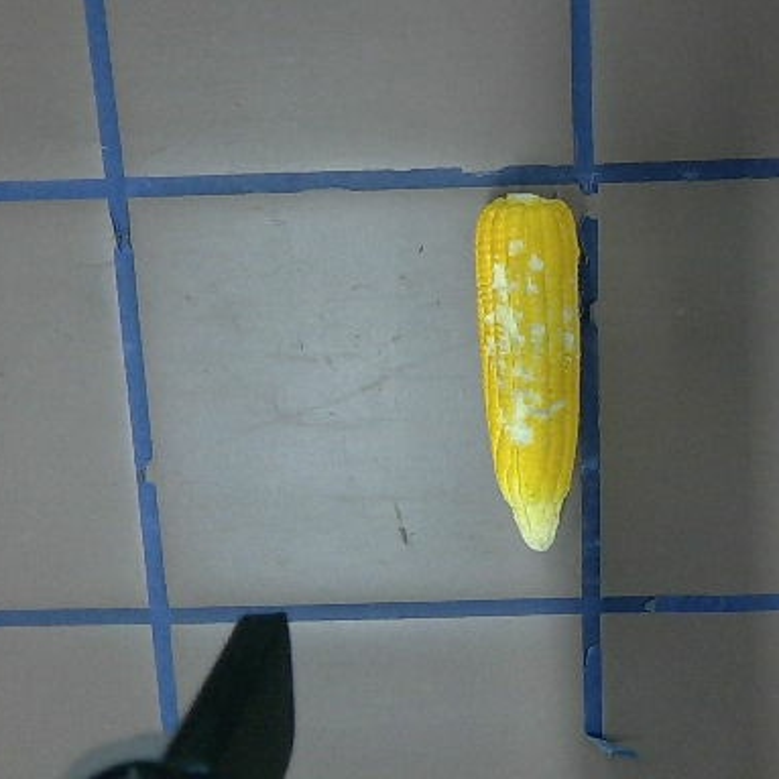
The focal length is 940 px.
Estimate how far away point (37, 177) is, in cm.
47.5
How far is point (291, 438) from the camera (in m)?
0.502
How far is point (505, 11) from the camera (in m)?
0.458
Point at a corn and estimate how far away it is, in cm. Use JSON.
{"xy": [525, 234], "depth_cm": 43.1}
